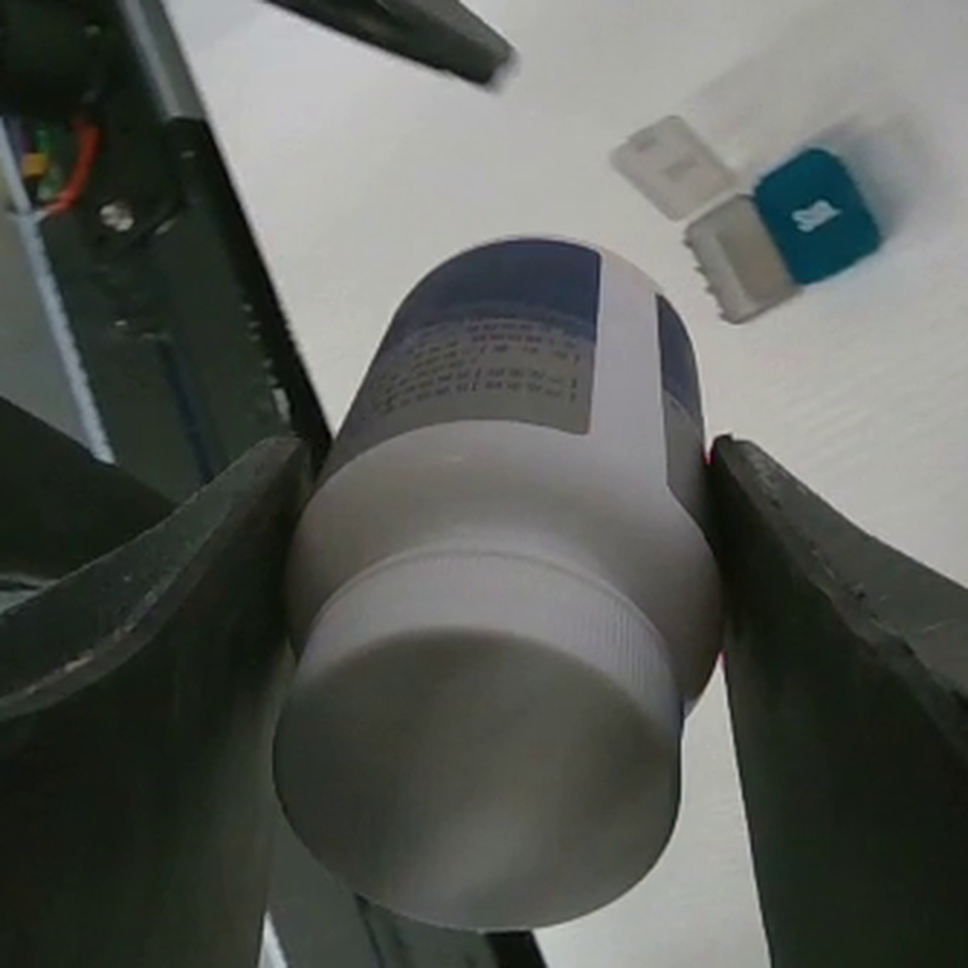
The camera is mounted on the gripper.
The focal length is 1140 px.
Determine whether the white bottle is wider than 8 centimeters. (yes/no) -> No
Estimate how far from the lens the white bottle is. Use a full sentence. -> The estimated depth of the white bottle from the camera is 9.9 centimeters.
